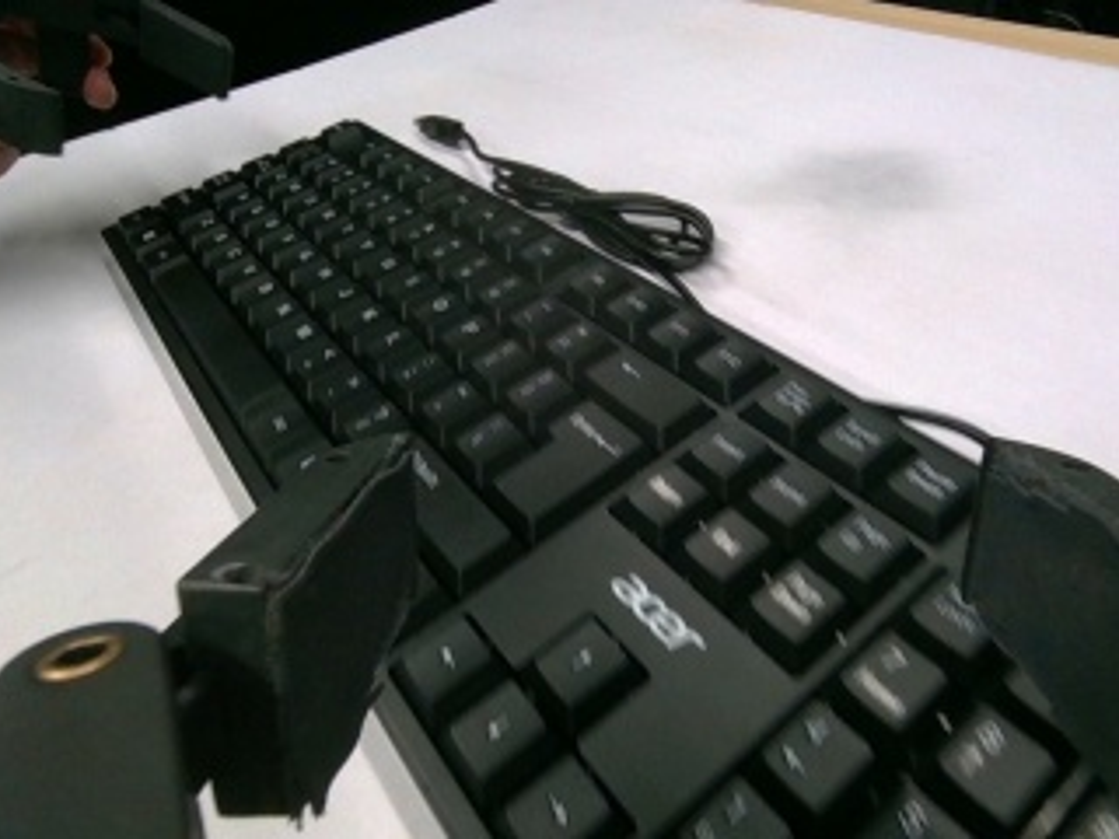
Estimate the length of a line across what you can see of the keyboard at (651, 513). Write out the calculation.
True size ≈ 12.0 cm
Endpoints: (393, 664), (855, 395)
Size in pixels = √((855 − 393)² + (664 − 395)²) = 535 px
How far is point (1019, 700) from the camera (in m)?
0.124
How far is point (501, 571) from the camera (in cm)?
16.5
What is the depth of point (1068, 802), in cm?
11.3
